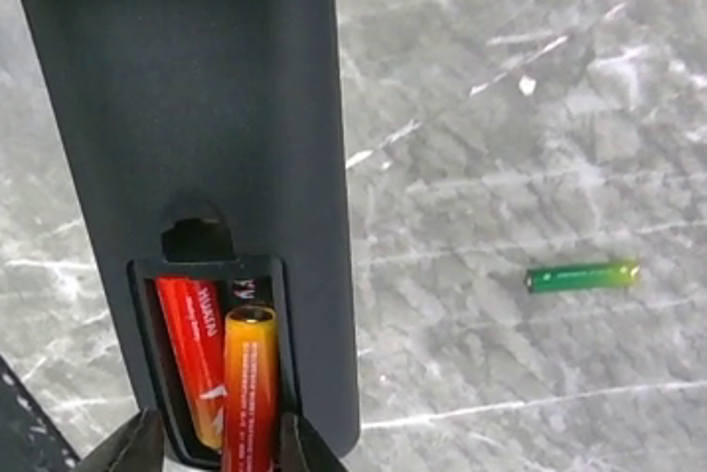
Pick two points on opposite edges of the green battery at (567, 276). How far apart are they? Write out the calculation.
Physical span ≈ 4.5 cm
Opposite edges: (525, 279), (638, 273)
Span in the image = √((638 − 525)² + (279 − 273)²) = 113 px
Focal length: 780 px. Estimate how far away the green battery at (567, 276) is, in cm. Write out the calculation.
Distance = focal length × physical span / span in the image = 780 × 4.5 / 113 = 31.1 cm
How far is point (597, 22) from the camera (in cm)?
29.2
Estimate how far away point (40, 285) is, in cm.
34.7
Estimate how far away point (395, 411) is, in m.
0.360
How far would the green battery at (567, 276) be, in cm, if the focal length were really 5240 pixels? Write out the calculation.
Distance = focal length × physical span / span in the image = 5240 × 4.5 / 113 = 208.7 cm
